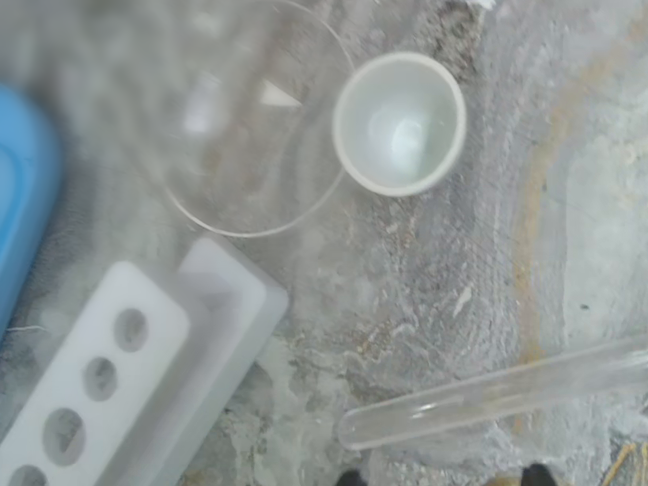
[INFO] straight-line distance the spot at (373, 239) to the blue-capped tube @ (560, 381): 0.086 m
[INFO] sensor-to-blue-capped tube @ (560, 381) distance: 0.183 m
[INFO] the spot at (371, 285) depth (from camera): 0.213 m
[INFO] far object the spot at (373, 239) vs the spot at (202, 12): the spot at (202, 12)
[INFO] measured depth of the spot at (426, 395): 0.203 m
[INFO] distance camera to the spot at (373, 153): 0.188 m
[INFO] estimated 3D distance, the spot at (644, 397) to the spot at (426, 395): 0.078 m
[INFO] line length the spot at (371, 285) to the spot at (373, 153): 0.052 m
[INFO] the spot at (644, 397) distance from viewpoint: 0.171 m
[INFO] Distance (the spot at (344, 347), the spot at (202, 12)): 0.152 m
